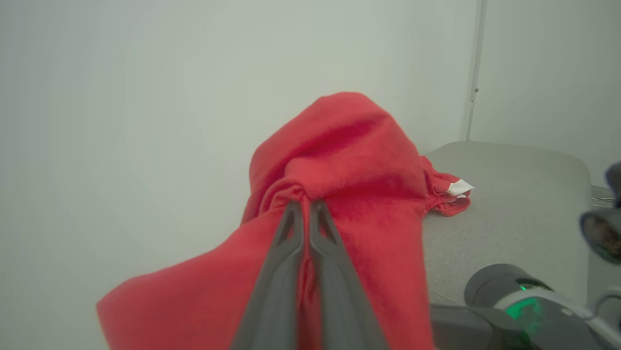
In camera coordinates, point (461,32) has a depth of 128.4 centimeters.
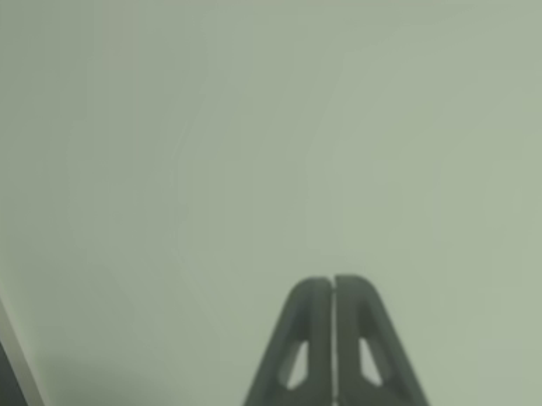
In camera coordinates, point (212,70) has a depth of 68.5 centimeters.
